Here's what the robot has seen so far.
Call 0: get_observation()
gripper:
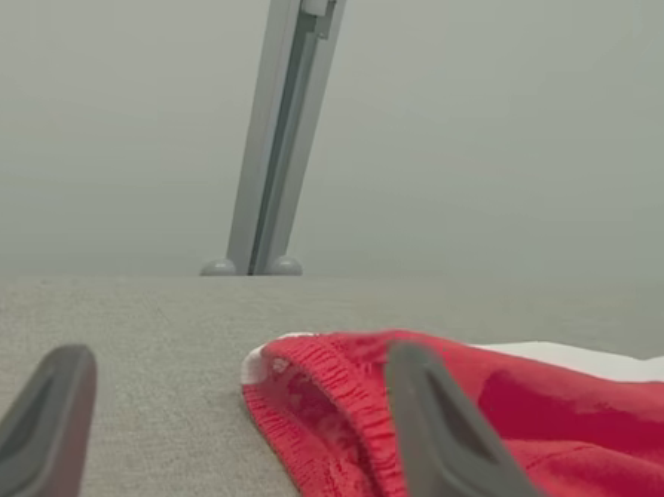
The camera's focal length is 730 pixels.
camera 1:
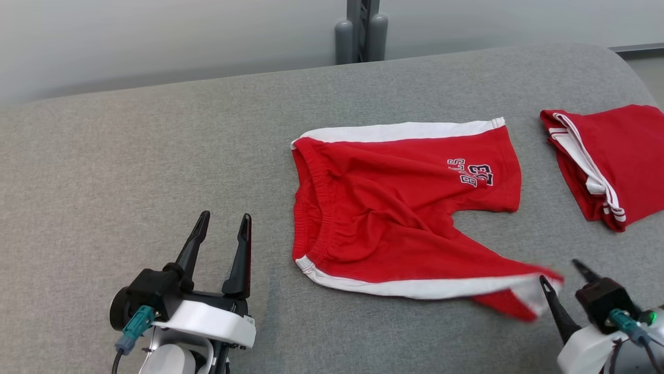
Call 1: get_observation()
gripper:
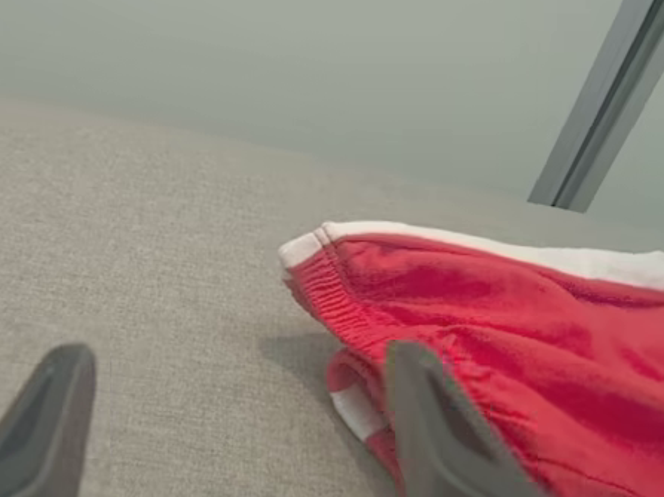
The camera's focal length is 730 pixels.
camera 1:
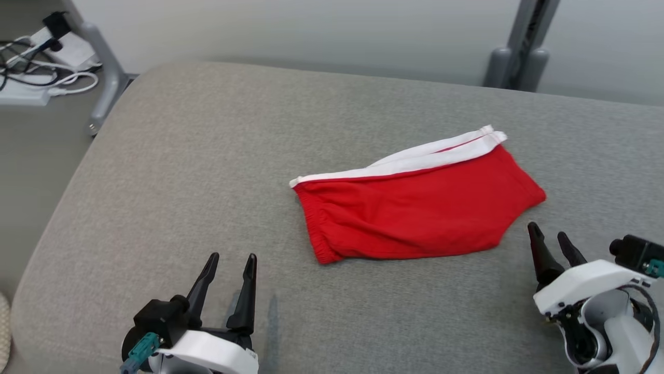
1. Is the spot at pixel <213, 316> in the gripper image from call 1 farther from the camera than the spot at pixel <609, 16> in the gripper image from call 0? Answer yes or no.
no
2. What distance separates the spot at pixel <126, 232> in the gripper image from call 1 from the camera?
~315 mm
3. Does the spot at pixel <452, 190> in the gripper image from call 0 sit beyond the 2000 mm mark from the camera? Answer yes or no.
no
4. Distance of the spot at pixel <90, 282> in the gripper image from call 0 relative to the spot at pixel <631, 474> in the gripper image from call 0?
~280 mm
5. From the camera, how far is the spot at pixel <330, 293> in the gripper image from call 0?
~447 mm
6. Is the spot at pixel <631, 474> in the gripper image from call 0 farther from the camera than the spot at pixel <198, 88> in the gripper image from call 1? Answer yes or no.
no
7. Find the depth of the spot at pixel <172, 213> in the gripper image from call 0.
~705 mm
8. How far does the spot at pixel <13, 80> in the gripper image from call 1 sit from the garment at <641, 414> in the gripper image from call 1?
~658 mm
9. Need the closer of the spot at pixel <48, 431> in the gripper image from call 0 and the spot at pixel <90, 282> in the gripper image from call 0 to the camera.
the spot at pixel <48, 431> in the gripper image from call 0
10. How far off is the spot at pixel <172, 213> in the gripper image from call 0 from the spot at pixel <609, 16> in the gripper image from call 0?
~503 mm
